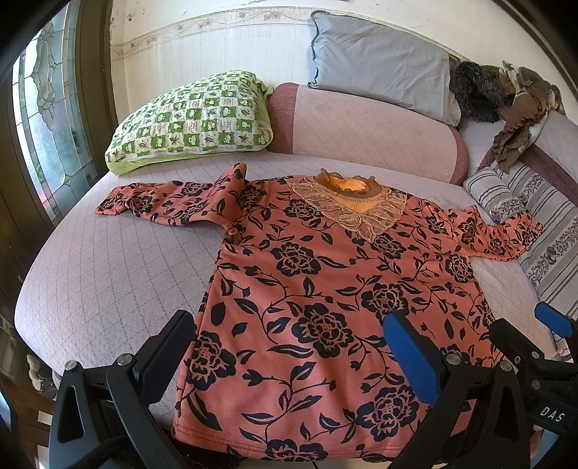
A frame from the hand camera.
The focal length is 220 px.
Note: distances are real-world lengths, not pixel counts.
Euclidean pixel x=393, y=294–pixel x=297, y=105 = 0.64 m.
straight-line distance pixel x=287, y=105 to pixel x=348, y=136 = 0.22 m.
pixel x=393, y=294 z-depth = 0.29 m.
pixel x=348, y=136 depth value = 0.64 m.
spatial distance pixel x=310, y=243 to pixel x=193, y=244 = 0.19 m.
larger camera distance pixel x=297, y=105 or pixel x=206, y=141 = Pixel x=297, y=105.
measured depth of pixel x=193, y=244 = 0.35 m.
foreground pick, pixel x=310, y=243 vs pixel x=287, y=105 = Pixel x=310, y=243.
